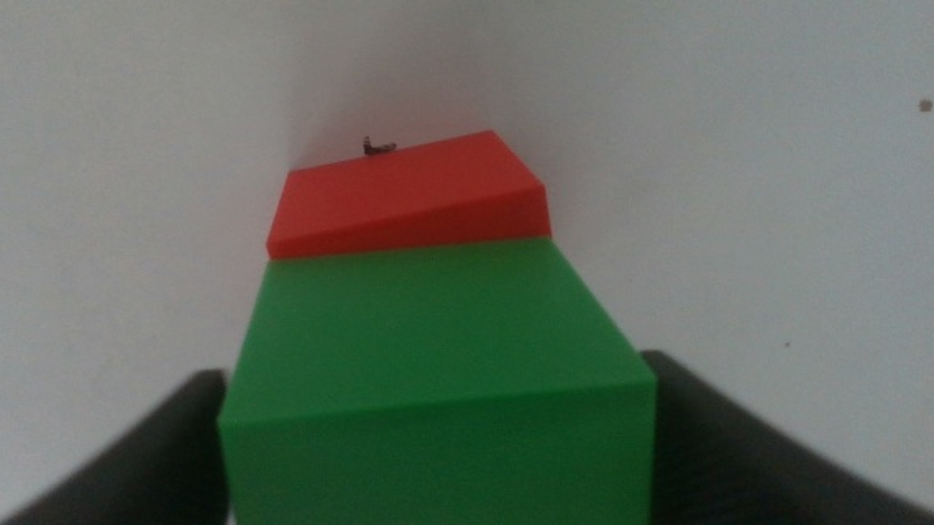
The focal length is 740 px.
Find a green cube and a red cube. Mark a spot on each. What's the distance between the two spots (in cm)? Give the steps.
Green cube: at (439, 378), depth ~ 9.2 cm
Red cube: at (406, 200), depth ~ 13.3 cm
Offset across the image ~ 2.4 cm
Depth offset = 13.3 - 9.2 = 4.1 cm
Distance = sqrt(offset across the image**2 + depth offset**2) = sqrt(2.4**2 + 4.1**2) = 4.8 cm
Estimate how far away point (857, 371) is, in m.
0.20
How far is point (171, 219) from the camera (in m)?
0.17
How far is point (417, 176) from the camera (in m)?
0.15
